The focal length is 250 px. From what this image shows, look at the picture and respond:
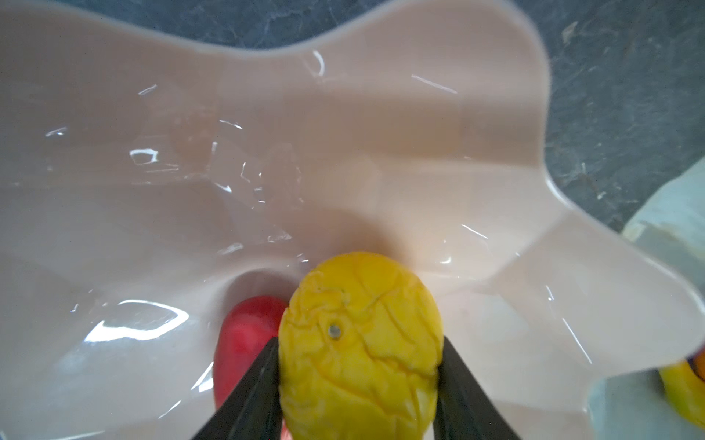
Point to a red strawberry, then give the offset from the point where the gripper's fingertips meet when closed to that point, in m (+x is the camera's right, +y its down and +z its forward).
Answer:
[244,334], offset (-0.048, -0.001, 0.014)

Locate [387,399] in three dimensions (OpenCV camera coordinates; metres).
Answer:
(0.009, 0.048, 0.068)

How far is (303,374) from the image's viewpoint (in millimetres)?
72

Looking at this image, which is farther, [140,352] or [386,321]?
[140,352]

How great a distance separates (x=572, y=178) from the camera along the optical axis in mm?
127

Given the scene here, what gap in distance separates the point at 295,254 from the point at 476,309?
0.09m

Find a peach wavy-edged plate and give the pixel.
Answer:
[343, 152]

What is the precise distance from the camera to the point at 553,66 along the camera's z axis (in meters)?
0.11

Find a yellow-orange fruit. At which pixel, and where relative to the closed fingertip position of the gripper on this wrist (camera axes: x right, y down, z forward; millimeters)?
(360, 343), offset (2, -15, -21)

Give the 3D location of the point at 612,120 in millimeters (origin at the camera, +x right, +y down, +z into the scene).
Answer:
(125, -42, 120)

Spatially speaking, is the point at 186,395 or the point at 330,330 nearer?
the point at 330,330

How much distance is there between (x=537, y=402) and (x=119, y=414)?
18.9 centimetres

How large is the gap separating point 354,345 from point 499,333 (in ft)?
0.26

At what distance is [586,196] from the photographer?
0.429 feet

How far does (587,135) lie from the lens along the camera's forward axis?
12.2cm

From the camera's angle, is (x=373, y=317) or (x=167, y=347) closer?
(x=373, y=317)

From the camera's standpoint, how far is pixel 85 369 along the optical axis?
10.1 centimetres

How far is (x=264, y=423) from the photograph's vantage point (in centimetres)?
7.0

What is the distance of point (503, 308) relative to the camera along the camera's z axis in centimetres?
11.0

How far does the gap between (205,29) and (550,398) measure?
0.677ft
